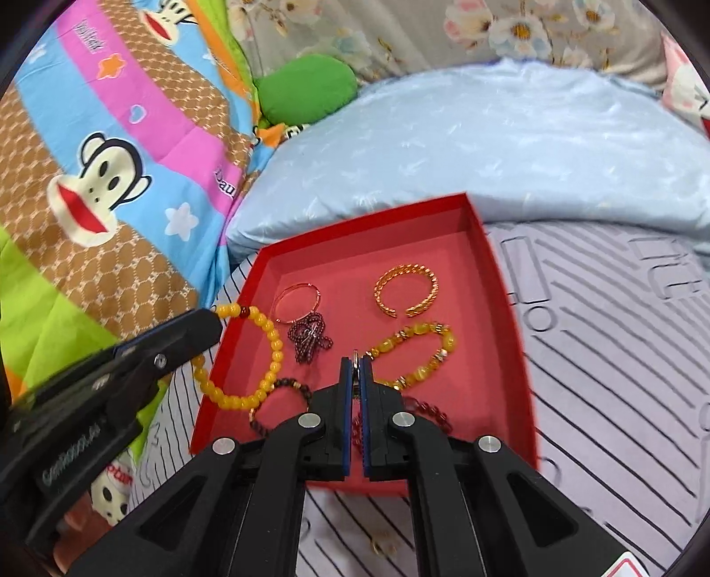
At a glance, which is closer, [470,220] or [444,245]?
[470,220]

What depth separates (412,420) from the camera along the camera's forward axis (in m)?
0.07

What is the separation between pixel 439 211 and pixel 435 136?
0.666 ft

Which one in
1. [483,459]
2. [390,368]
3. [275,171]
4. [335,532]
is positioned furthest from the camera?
[275,171]

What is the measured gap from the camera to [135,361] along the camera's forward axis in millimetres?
71

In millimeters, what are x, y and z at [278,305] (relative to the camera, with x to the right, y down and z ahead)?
(-90, 8, 309)

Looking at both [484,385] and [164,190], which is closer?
[484,385]

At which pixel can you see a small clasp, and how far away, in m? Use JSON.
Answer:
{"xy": [355, 371], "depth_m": 0.117}

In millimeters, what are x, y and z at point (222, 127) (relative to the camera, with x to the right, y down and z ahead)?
(-276, -354, 437)

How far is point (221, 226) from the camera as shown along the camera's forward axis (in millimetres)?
424

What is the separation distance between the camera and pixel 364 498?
0.15 metres

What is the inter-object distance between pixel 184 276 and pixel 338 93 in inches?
29.56

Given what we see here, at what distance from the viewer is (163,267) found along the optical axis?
0.32m

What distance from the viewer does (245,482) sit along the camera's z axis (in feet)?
0.20

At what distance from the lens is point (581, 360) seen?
145mm

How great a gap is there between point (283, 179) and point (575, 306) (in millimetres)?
479

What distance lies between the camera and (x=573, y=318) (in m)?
0.17

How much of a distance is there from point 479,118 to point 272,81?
69.6 centimetres
